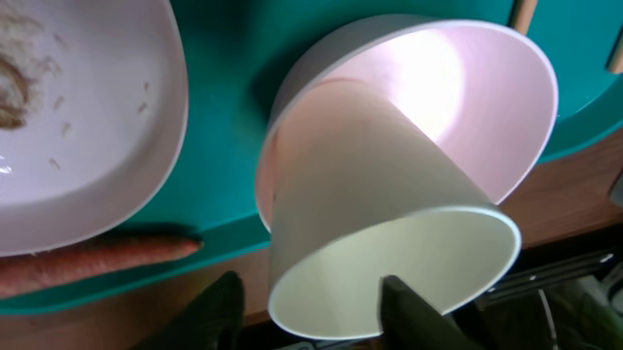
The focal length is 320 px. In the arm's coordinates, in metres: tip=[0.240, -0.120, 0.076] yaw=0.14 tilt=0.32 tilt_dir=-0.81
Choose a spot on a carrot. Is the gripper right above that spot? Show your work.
Carrot: at (79, 262)
Where the gripper would land: (279, 134)
Error right in the image ≈ -0.113 m
Error up in the image ≈ -0.058 m
Image right, in the arm's axes = (cos(yaw), sin(yaw)) = (cos(0.14), sin(0.14)) = (0.990, 0.140)
Image up, in the arm's axes = (-sin(yaw), cos(yaw)) = (-0.140, 0.990)
Move = error right × image right + error up × image up = -0.113 × (0.990, 0.140) + (-0.058) × (-0.140, 0.990) = (-0.104, -0.073) m
Target = tip + move = (0.240, -0.120) + (-0.104, -0.073) = (0.136, -0.193) m
Distance to move = √((-0.104)² + (-0.073)²) = 0.127 m
Lined up (within 0.02 m)? 0.127 ≥ 0.02, so no
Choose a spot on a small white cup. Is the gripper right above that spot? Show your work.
Small white cup: at (384, 213)
Where the gripper would land: (279, 134)
Error right in the image ≈ 0.018 m
Error up in the image ≈ 0.032 m, ignoring height (the point only appears below the landing spot because of the viewpoint)
Image right, in the arm's axes = (cos(yaw), sin(yaw)) = (cos(0.14), sin(0.14)) = (0.990, 0.140)
Image up, in the arm's axes = (-sin(yaw), cos(yaw)) = (-0.140, 0.990)
Move = error right × image right + error up × image up = 0.018 × (0.990, 0.140) + 0.032 × (-0.140, 0.990) = (0.013, 0.034) m
Target = tip + move = (0.240, -0.120) + (0.013, 0.034) = (0.253, -0.086) m
Distance to move = √(0.013² + 0.034²) = 0.036 m
Lined up (within 0.02 m)? 0.036 ≥ 0.02, so no
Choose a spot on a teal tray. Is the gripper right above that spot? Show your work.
Teal tray: at (247, 37)
Where the gripper would land: (279, 134)
Error right in the image ≈ -0.009 m
Error up in the image ≈ 0.048 m
Image right, in the arm's axes = (cos(yaw), sin(yaw)) = (cos(0.14), sin(0.14)) = (0.990, 0.140)
Image up, in the arm's axes = (-sin(yaw), cos(yaw)) = (-0.140, 0.990)
Move = error right × image right + error up × image up = -0.009 × (0.990, 0.140) + 0.048 × (-0.140, 0.990) = (-0.016, 0.046) m
Target = tip + move = (0.240, -0.120) + (-0.016, 0.046) = (0.224, -0.074) m
Distance to move = √((-0.016)² + 0.046²) = 0.049 m
Lined up (within 0.02 m)? 0.049 ≥ 0.02, so no
